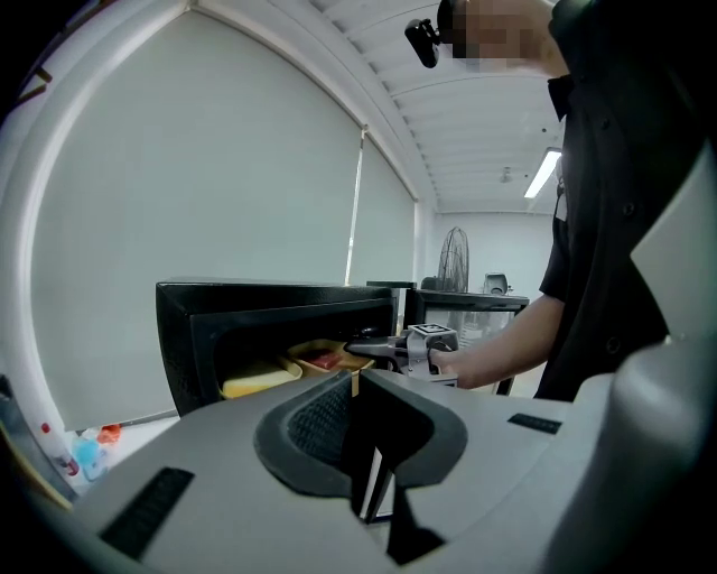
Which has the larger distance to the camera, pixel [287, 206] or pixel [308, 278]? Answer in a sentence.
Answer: Of pixel [287, 206] and pixel [308, 278], the one sitting further away is pixel [308, 278].
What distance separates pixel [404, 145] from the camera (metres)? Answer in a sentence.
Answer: The picture puts pixel [404, 145] at a depth of 1.58 m.
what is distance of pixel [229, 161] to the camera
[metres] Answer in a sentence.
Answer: From the lens, pixel [229, 161] is about 0.54 m away.
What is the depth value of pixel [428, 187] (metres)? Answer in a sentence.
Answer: Pixel [428, 187] sits 2.53 m from the camera.
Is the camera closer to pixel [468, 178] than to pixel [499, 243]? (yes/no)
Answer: Yes.
